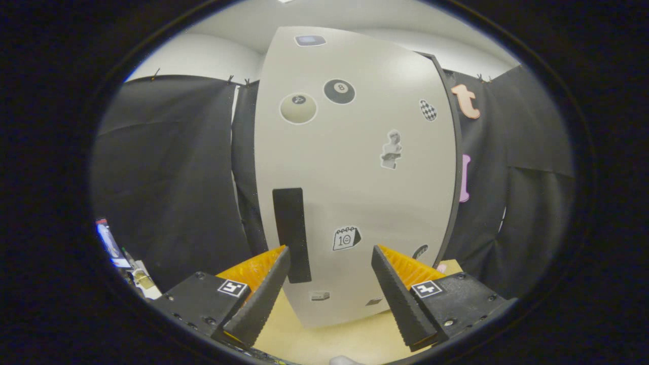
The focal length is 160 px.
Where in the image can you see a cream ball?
[297, 109]

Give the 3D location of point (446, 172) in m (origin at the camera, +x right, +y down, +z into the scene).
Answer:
(0.236, -0.027, 0.265)

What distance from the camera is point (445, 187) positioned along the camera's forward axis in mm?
270

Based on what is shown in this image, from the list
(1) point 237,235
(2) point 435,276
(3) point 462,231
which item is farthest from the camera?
(1) point 237,235

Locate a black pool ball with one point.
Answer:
(338, 92)

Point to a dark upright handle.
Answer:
(292,233)

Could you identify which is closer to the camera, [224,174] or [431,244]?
[431,244]

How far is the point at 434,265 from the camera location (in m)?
0.316

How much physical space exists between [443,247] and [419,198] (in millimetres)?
205

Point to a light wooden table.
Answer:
[324, 339]

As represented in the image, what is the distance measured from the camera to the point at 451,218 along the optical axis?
0.950 ft

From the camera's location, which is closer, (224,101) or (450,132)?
(450,132)

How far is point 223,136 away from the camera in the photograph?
85.2 cm

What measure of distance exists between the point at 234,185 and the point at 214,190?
163 mm

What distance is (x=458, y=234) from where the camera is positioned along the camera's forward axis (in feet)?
2.381

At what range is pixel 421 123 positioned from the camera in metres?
0.232

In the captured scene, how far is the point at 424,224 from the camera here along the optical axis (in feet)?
0.898

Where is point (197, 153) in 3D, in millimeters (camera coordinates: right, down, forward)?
(-785, -213, 716)

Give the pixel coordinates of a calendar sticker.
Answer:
(347, 238)

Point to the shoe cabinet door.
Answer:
[354, 168]

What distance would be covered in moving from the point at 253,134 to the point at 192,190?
1.832 feet

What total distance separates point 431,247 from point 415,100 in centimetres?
35.6

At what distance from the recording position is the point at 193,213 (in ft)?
2.264
